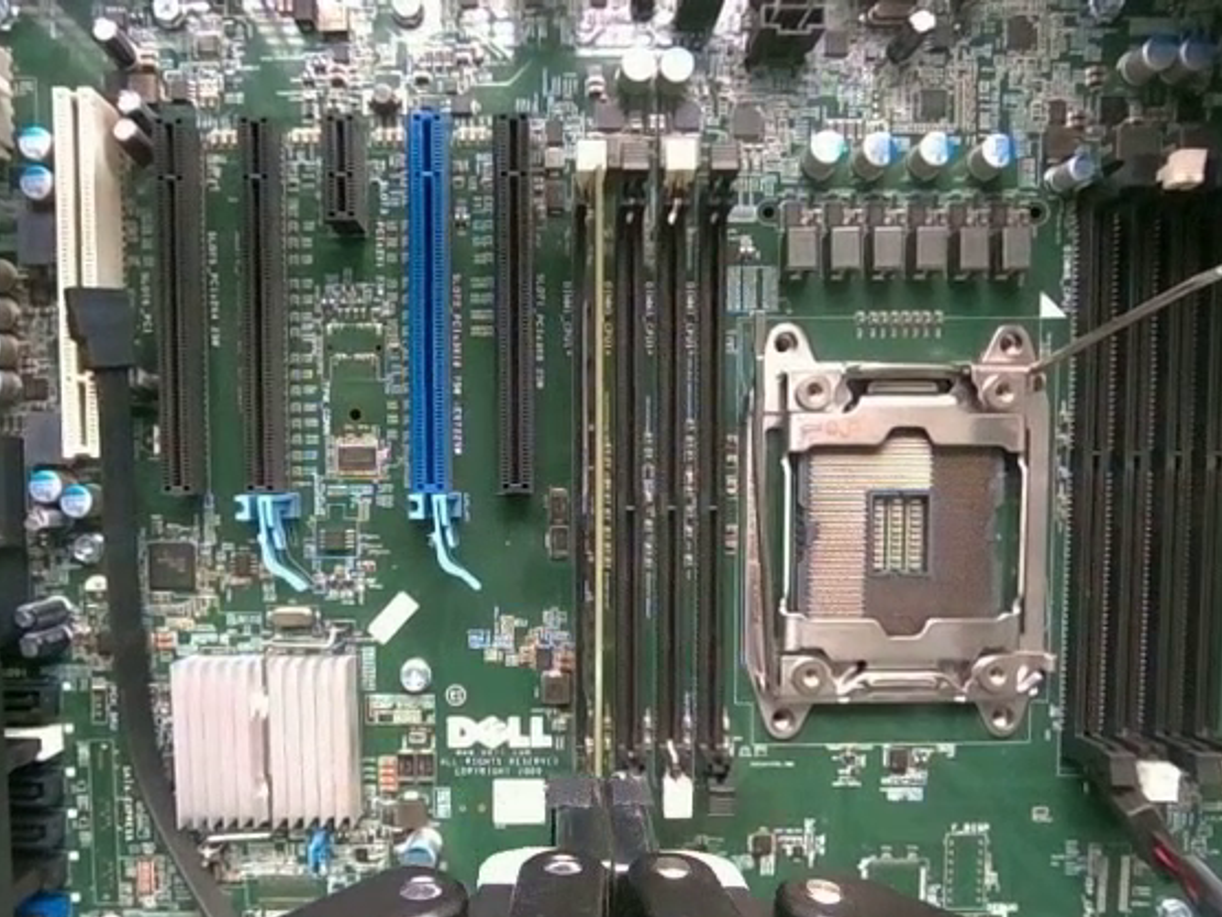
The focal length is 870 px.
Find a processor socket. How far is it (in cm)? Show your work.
Location: (895, 526)
Endpoints: (897, 363), (897, 702)
Size in the image = 702 - 363 = 339 px
Real size ≈ 8.3 cm
Depth = focal length * real size / size in the image = 870 * 8.3 / 339 = 21.3 cm
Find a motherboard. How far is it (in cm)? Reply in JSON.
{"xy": [612, 416], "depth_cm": 21.3}
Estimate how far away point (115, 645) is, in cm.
21.1
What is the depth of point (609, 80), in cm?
21.1
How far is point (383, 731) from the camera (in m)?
0.22
